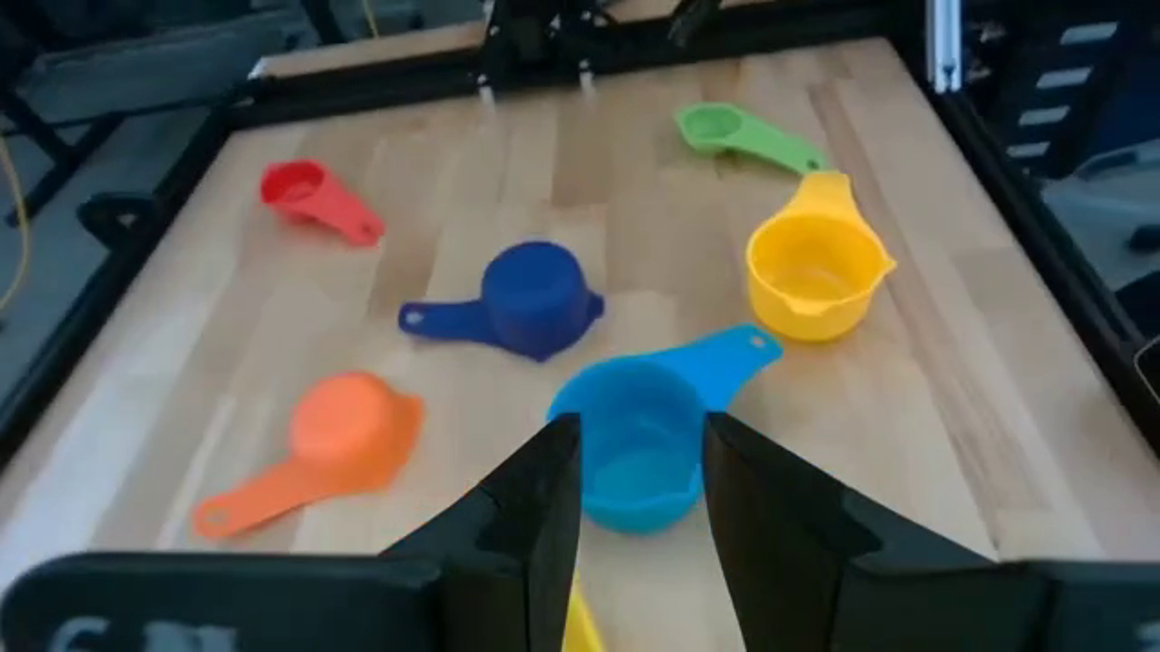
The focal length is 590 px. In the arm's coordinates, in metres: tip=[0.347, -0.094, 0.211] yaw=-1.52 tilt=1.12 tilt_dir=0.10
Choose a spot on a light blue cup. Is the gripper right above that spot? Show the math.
Light blue cup: at (642, 397)
Where the gripper would land: below the picture
Error right in the picture ~ 0.003 m
Error up in the picture ~ 0.140 m
Picture right, in the arm's axes = (cos(yaw), sin(yaw)) = (cos(-1.52), sin(-1.52)) = (0.051, -0.999)
Picture up, in the arm's axes = (-sin(yaw), cos(yaw)) = (0.999, 0.051)
Move = error right * picture right + error up * picture up = 0.003 * (0.051, -0.999) + 0.140 * (0.999, 0.051) = (0.140, 0.004) m
Goal = tip + move = (0.347, -0.094) + (0.140, 0.004) = (0.487, -0.090) m
Length of the move = sqrt(0.140**2 + 0.004**2) = 0.140 m
Lined up (within 0.02 m)? 0.140 >= 0.02, so no
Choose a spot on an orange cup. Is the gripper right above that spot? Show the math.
Orange cup: at (356, 422)
Where the gripper would land: below the picture
Error right in the picture ~ -0.165 m
Error up in the picture ~ 0.139 m
Picture right, in the arm's axes = (cos(yaw), sin(yaw)) = (cos(-1.52), sin(-1.52)) = (0.051, -0.999)
Picture up, in the arm's axes = (-sin(yaw), cos(yaw)) = (0.999, 0.051)
Move = error right * picture right + error up * picture up = -0.165 * (0.051, -0.999) + 0.139 * (0.999, 0.051) = (0.130, 0.172) m
Goal = tip + move = (0.347, -0.094) + (0.130, 0.172) = (0.477, 0.078) m
Length of the move = sqrt(0.130**2 + 0.172**2) = 0.216 m
Lined up (within 0.02 m)? 0.216 >= 0.02, so no
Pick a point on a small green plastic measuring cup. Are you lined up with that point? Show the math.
Small green plastic measuring cup: at (718, 127)
Where the gripper would land: below the picture
Error right in the picture ~ 0.087 m
Error up in the picture ~ 0.408 m
Picture right, in the arm's axes = (cos(yaw), sin(yaw)) = (cos(-1.52), sin(-1.52)) = (0.051, -0.999)
Picture up, in the arm's axes = (-sin(yaw), cos(yaw)) = (0.999, 0.051)
Move = error right * picture right + error up * picture up = 0.087 * (0.051, -0.999) + 0.408 * (0.999, 0.051) = (0.412, -0.066) m
Goal = tip + move = (0.347, -0.094) + (0.412, -0.066) = (0.759, -0.160) m
Length of the move = sqrt(0.412**2 + (-0.066)**2) = 0.417 m
Lined up (within 0.02 m)? 0.417 >= 0.02, so no
